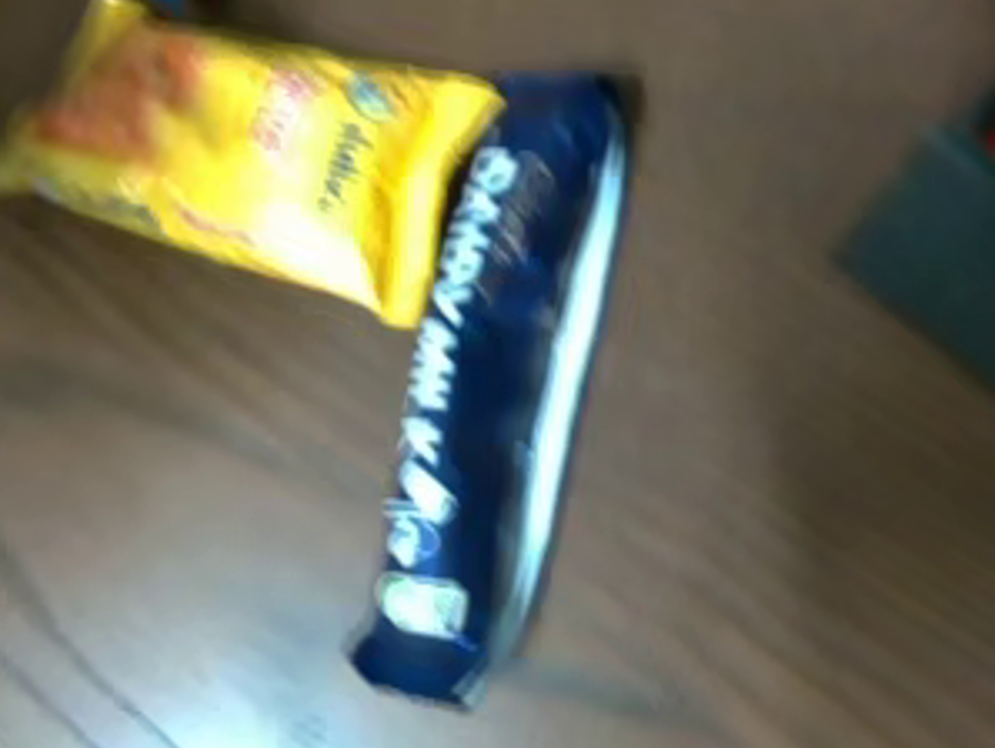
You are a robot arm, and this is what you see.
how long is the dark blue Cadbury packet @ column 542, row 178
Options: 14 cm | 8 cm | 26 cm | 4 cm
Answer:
14 cm
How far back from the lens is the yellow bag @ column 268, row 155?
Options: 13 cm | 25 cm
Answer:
25 cm
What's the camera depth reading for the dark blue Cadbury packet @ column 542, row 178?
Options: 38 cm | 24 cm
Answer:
24 cm
